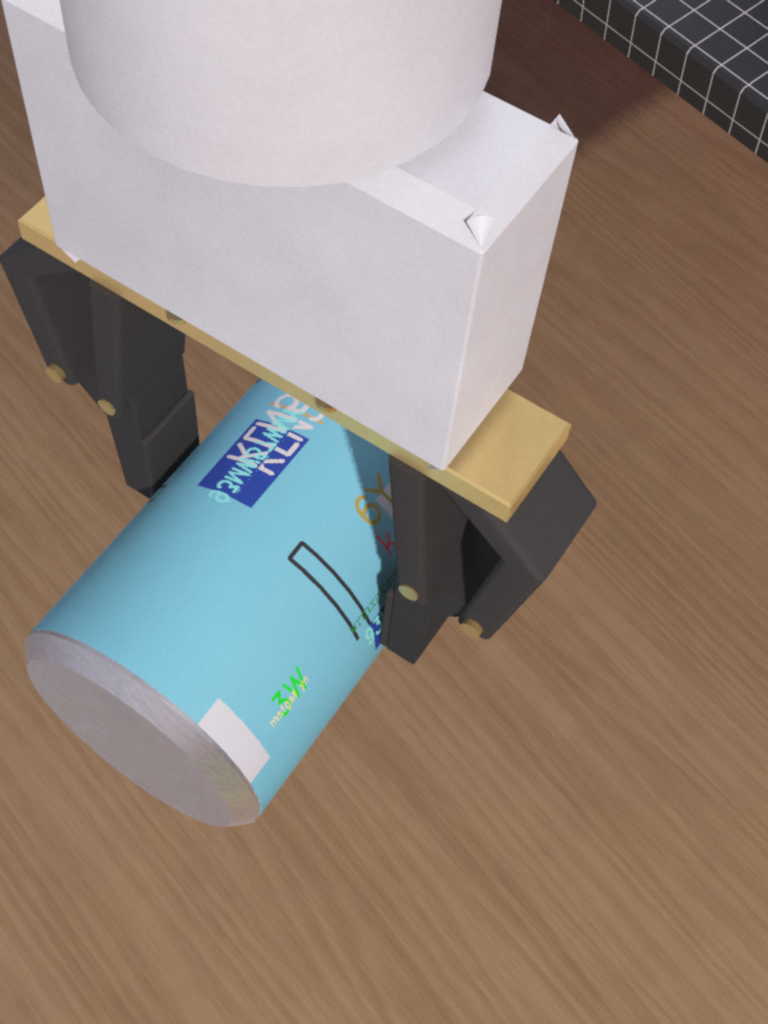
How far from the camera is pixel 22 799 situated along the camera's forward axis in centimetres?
140.0

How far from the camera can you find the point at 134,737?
0.291 m

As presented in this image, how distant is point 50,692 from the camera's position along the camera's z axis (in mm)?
306

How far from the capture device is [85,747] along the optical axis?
1.426 metres

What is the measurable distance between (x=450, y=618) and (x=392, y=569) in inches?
46.90

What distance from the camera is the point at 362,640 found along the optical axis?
30.4cm

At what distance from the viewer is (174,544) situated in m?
0.291

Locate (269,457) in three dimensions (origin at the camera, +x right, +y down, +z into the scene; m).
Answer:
(-0.026, -0.012, 0.302)

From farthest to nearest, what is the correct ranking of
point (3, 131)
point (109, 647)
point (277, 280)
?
point (3, 131) > point (109, 647) > point (277, 280)

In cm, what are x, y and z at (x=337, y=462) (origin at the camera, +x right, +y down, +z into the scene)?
(-1.1, -1.1, 30.3)

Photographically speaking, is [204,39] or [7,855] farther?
[7,855]

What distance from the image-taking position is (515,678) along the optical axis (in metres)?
1.455

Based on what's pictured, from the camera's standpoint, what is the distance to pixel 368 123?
0.171m

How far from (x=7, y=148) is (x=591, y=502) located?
1.763 m

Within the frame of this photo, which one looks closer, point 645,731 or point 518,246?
point 518,246

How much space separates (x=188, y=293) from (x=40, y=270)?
48mm

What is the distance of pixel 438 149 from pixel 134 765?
0.178 metres
